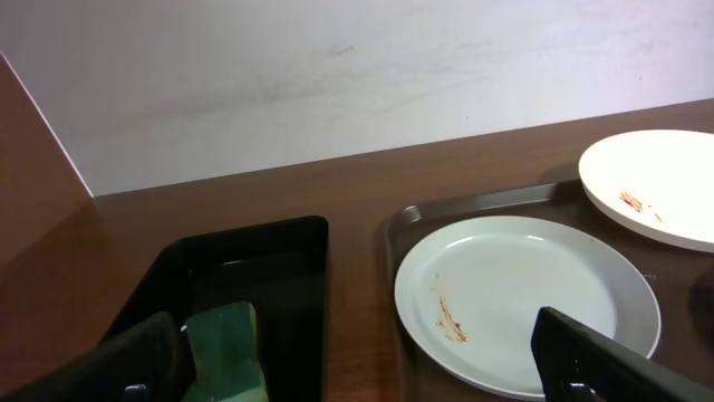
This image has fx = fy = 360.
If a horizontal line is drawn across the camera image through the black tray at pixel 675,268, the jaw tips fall below it.
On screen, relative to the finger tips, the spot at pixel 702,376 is lower.
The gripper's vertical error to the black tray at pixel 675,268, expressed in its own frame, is 108 millimeters down.
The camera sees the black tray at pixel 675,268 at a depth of 297 millimeters.
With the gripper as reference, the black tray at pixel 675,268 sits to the right.
